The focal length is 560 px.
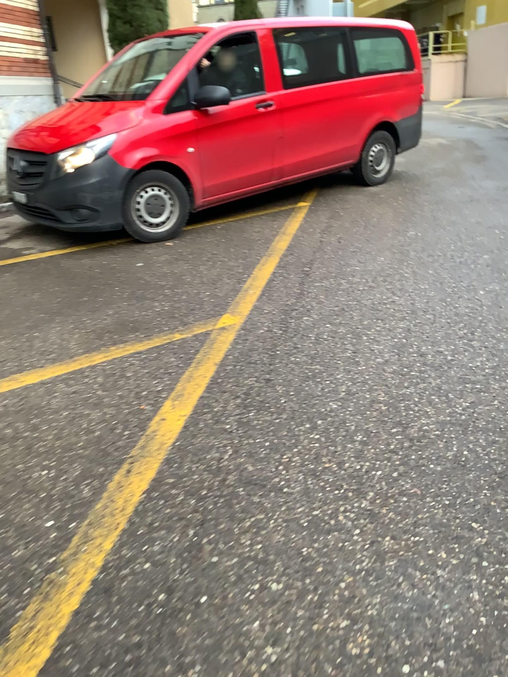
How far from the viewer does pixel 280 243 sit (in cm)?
489

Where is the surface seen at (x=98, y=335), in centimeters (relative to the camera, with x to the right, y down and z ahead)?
(-90, 3, 326)

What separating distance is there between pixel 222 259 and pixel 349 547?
10.3ft

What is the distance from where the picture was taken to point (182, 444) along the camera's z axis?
7.35ft

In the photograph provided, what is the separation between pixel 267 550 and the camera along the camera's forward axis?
67.3 inches

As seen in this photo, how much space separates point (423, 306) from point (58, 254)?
3.21 meters

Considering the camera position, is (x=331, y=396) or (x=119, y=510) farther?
(x=331, y=396)

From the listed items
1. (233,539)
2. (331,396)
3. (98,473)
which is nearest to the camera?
(233,539)

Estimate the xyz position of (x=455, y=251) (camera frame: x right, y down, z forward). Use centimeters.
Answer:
(162, -64, 447)

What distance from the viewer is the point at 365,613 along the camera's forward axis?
58.7 inches

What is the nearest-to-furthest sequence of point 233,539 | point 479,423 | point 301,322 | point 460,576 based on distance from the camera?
point 460,576, point 233,539, point 479,423, point 301,322

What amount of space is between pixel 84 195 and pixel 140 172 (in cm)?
54

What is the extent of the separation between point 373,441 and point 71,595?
1.20 m

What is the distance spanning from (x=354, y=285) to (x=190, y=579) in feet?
8.47

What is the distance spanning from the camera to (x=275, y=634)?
4.73 ft

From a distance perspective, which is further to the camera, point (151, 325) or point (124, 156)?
point (124, 156)

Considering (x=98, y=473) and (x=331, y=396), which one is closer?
(x=98, y=473)

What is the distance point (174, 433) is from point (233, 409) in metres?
0.28

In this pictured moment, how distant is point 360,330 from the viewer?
3.14 m

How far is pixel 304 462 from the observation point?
209cm

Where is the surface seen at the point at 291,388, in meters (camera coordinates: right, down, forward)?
(0.18, 0.27, 2.59)

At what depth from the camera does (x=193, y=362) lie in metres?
2.89

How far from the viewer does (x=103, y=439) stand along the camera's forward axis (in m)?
2.29
